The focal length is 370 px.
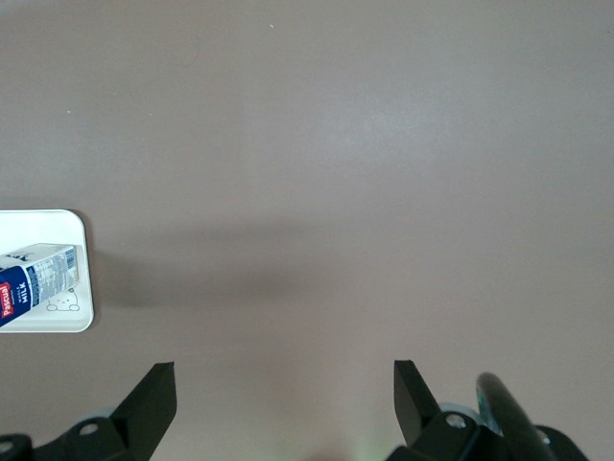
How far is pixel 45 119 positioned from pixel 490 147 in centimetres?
73.0

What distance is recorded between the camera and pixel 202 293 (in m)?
0.652

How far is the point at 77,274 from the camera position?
63.8 centimetres

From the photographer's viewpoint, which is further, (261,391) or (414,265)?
(261,391)

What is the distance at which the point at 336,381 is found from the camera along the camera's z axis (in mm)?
673

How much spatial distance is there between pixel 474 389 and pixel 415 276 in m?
0.242

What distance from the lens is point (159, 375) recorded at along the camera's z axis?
13.6cm

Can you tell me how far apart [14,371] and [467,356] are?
83.5 centimetres

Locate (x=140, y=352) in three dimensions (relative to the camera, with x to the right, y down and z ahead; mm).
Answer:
(-309, 221, 676)

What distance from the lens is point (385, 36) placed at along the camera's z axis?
57.0 cm

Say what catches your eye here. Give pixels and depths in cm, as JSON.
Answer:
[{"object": "carton", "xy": [36, 281], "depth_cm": 54.7}, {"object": "tray", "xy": [77, 322], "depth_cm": 65.8}]

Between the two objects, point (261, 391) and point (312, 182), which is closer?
point (312, 182)

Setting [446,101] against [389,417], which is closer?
[446,101]

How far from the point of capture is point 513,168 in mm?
598

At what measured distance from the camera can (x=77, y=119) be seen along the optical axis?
1.992ft

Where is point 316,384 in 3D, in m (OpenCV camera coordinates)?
(0.012, 0.278, 0.675)

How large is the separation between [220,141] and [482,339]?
564 millimetres

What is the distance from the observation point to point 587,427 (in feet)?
2.206
